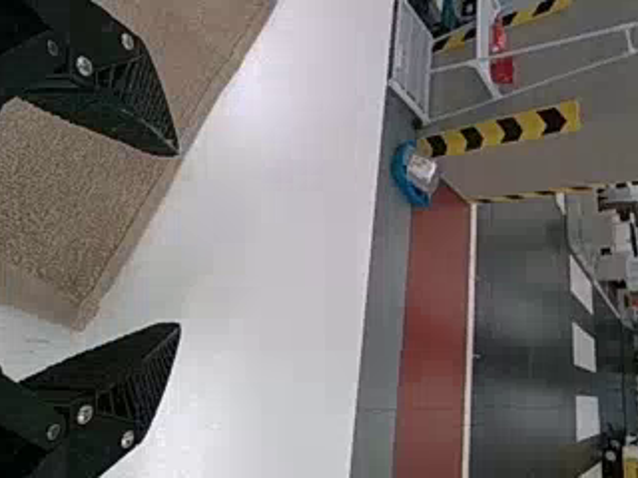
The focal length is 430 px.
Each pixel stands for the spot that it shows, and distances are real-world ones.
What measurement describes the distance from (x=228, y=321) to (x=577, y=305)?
6.932 m

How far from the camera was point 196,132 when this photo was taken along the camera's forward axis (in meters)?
0.294

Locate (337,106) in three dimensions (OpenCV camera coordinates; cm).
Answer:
(1.9, -12.9, 42.1)

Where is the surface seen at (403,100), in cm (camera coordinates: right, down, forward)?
(45.0, -73.3, 226.5)

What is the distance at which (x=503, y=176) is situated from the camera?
2.437 meters

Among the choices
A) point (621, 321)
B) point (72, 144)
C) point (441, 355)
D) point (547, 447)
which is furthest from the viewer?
point (621, 321)

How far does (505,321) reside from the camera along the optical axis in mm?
3386

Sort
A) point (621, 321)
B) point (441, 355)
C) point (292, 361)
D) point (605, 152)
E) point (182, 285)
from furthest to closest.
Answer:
point (621, 321) > point (441, 355) > point (605, 152) > point (292, 361) > point (182, 285)

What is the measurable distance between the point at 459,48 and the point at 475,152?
59.8 centimetres

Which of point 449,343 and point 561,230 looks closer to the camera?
point 449,343

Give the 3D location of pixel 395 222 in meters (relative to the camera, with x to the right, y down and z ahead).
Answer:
(0.377, -0.083, 2.103)

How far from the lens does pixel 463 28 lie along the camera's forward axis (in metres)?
2.346

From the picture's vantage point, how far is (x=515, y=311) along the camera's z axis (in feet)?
11.845

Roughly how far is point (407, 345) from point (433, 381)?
35.9 centimetres

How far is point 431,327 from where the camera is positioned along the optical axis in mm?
2319

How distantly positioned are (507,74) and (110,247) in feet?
6.748

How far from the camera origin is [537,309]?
424.3 centimetres

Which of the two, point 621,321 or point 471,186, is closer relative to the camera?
point 471,186

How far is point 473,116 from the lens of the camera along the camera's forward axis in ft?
7.023

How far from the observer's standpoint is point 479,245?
3.036 meters

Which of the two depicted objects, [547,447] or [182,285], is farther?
[547,447]

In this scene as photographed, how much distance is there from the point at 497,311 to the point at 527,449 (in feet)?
4.504

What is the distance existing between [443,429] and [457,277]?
88.3 cm
